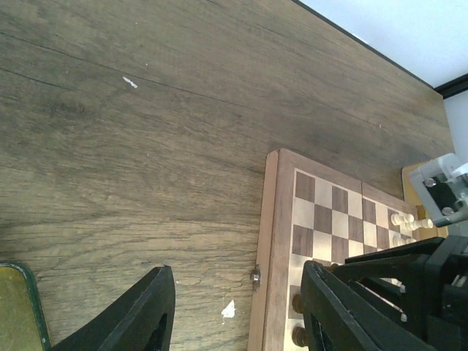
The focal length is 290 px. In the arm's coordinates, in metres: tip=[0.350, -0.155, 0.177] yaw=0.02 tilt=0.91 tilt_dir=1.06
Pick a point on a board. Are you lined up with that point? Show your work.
Board: at (324, 216)
Spot straight below the gripper: (126, 276)
Error right in the image ≈ 0.209 m
Error up in the image ≈ 0.063 m
Image right, in the arm's axes = (cos(yaw), sin(yaw)) = (cos(0.02), sin(0.02)) = (1.000, 0.020)
Image up, in the arm's axes = (-sin(yaw), cos(yaw)) = (-0.020, 1.000)
Move = error right · image right + error up · image up = 0.209 · (1.000, 0.020) + 0.063 · (-0.020, 1.000) = (0.208, 0.067) m
Goal = tip + move = (0.350, -0.155) + (0.208, 0.067) = (0.558, -0.088) m
Length of the move = √(0.208² + 0.067²) = 0.219 m
Lined up (within 0.02 m)? 0.219 ≥ 0.02, so no
